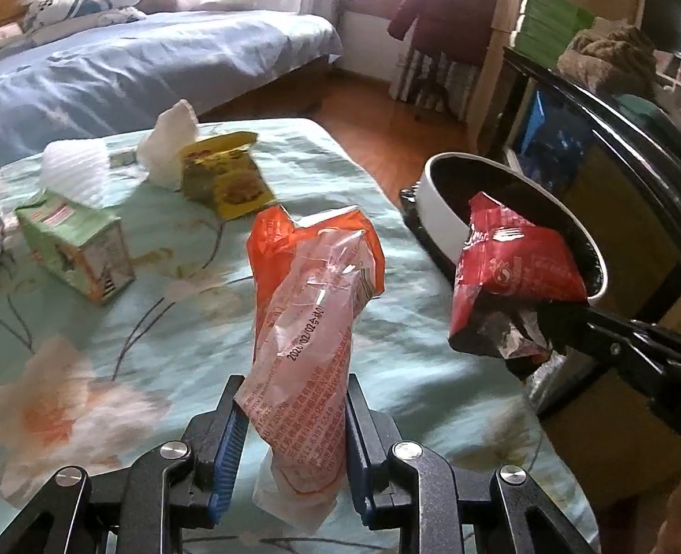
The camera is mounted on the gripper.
is the red bag at (517,273) further away than 30 cm from cam
(yes/no) Answer: no
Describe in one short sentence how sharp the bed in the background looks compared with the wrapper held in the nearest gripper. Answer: The bed looks softer and less detailed than the wrapper.
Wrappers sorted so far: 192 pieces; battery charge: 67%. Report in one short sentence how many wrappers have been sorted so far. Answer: So far, 192 pieces have been sorted.
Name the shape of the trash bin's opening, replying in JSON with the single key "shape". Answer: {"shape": "round"}
depth from camera for pixel (454,33) Answer: 162.1 cm
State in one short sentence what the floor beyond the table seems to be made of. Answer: The floor seems to be made of wood.
Distance from camera to the yellow snack bag at (225,183) minus distance to the green floral tablecloth at (18,366): what is it? Answer: 10.6 cm
